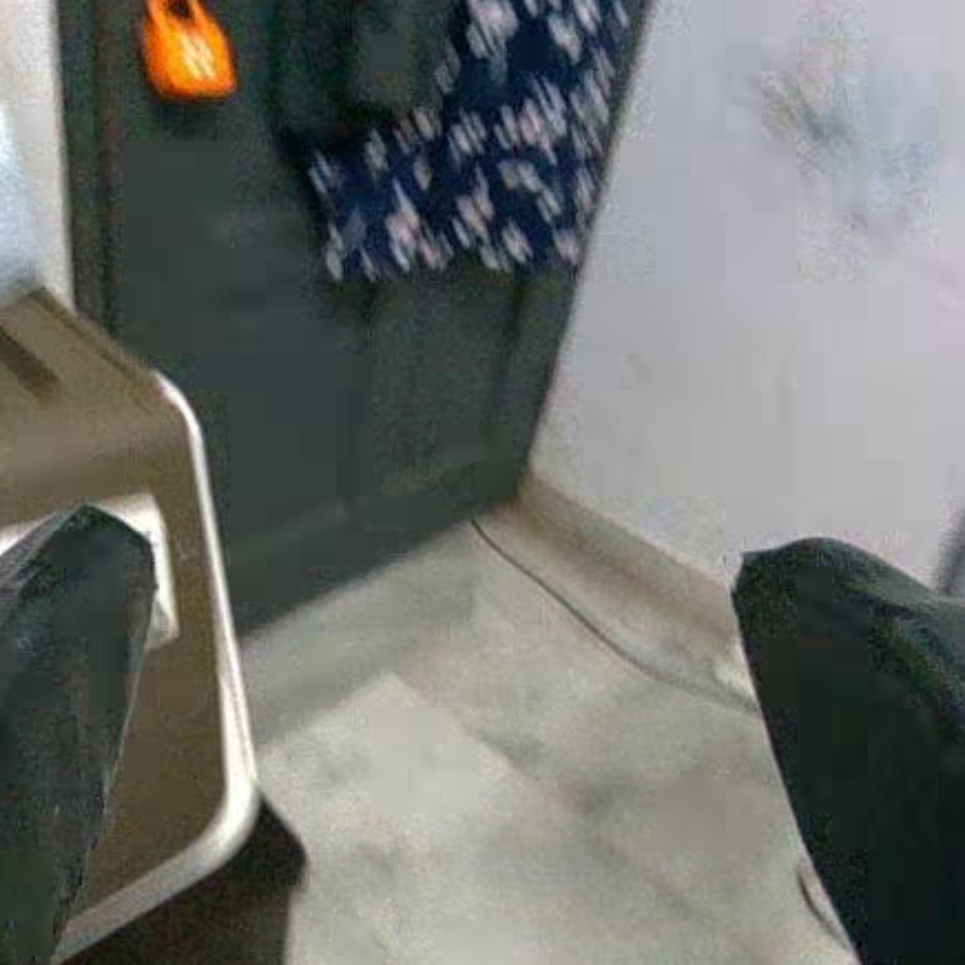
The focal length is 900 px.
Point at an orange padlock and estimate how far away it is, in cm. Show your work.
Position in the image: (191, 47)
Endpoints: (142, 50), (231, 50)
Size in pixels = 231 - 142 = 89 px
Physical size: about 7.4 cm
Distance from the camera = focal length * physical size / size in pixels = 900 * 7.4 / 89 = 74.8 cm
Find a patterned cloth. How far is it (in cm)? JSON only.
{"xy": [485, 133], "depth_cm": 97.5}
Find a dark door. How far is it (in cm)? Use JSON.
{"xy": [326, 333], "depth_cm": 104.3}
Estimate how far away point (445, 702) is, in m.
1.16
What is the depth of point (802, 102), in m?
1.07
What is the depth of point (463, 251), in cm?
105.4
